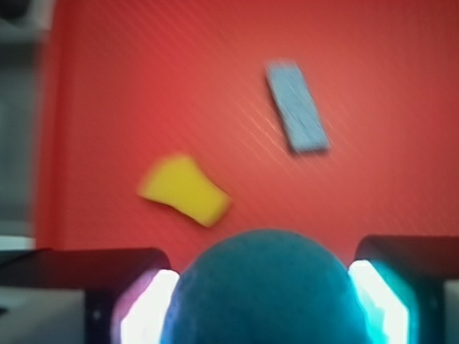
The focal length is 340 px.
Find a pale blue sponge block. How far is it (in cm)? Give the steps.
Location: (307, 136)
Edges: (279, 63), (312, 150)
Size in the image = √((312 - 279)² + (150 - 63)²) = 93 px
Physical size ≈ 6.7 cm
Distance from the camera = focal length × physical size / size in the image = 340 × 6.7 / 93 = 24.5 cm
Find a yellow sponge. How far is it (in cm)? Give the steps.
Location: (176, 184)
Edges: (177, 210), (197, 168)
Size in the image = √((197 - 177)² + (210 - 168)²) = 47 px
Physical size ≈ 3.3 cm
Distance from the camera = focal length × physical size / size in the image = 340 × 3.3 / 47 = 23.9 cm
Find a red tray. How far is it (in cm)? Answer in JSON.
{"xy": [412, 45], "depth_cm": 24.8}
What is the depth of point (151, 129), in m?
0.249
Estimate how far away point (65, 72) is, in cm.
25.2
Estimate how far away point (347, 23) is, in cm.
25.0
